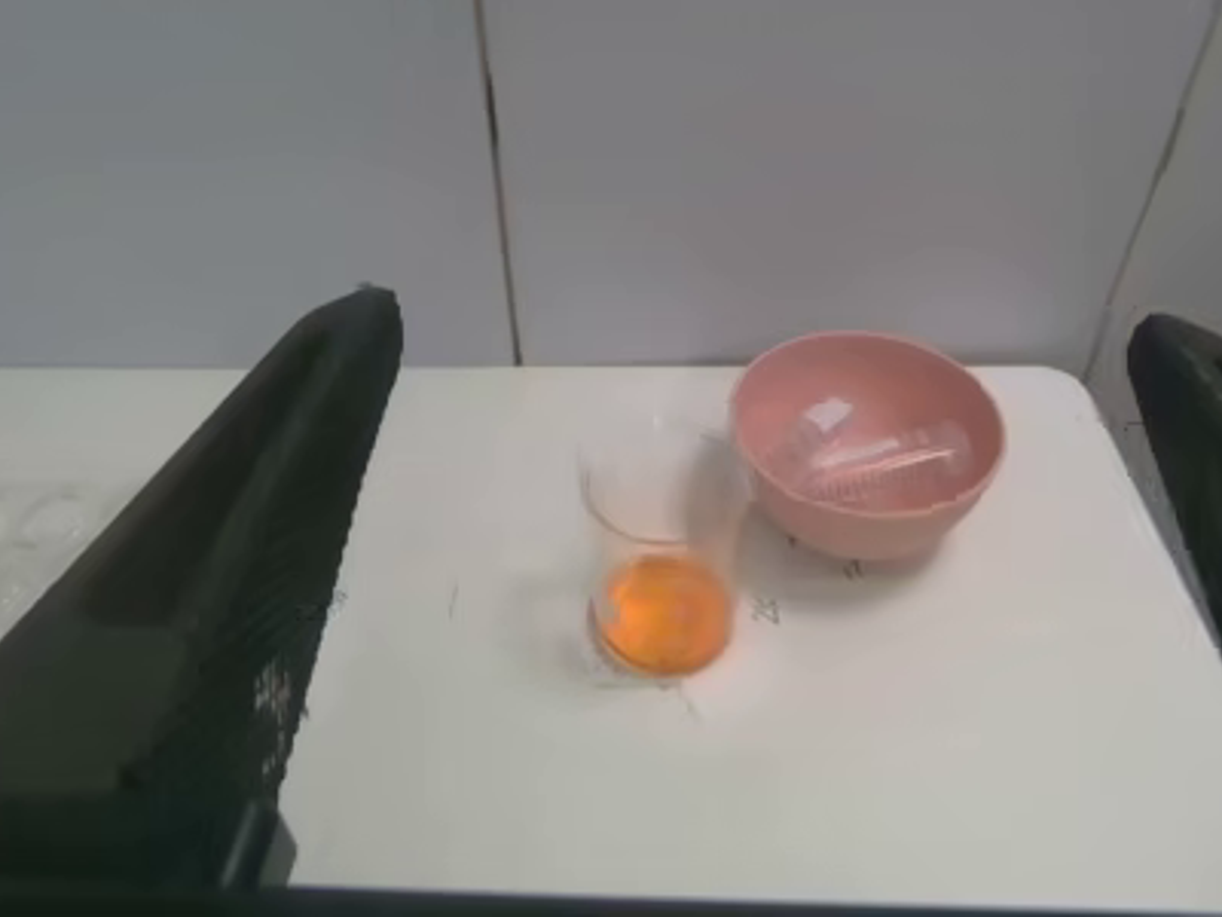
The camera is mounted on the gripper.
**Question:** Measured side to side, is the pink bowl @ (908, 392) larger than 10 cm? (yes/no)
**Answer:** Yes.

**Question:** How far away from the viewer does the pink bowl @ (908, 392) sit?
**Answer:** Depth: 0.594 m.

